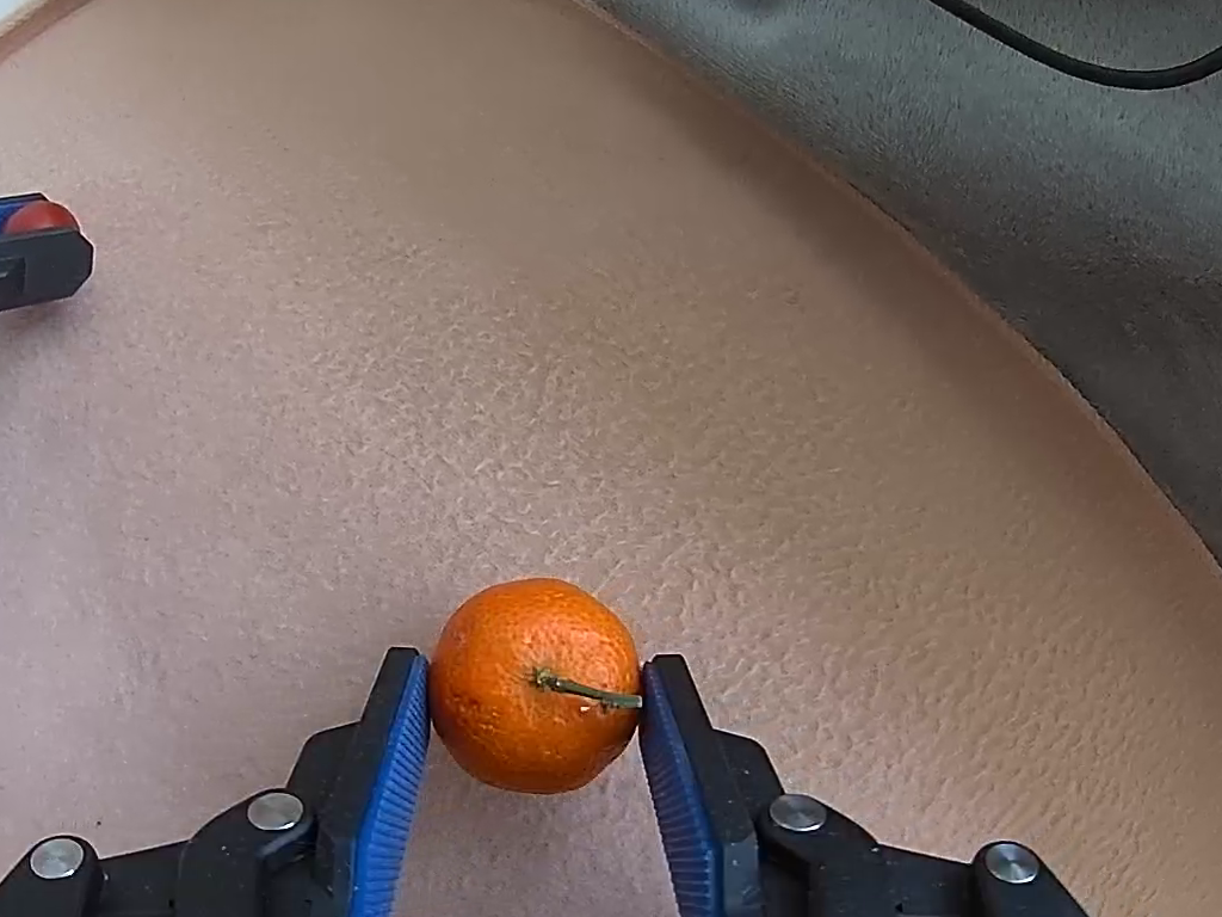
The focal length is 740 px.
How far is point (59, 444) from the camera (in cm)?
15.8
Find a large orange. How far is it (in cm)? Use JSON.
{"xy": [531, 672], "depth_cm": 11.1}
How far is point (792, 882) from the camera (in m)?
0.070
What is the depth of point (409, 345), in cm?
17.4
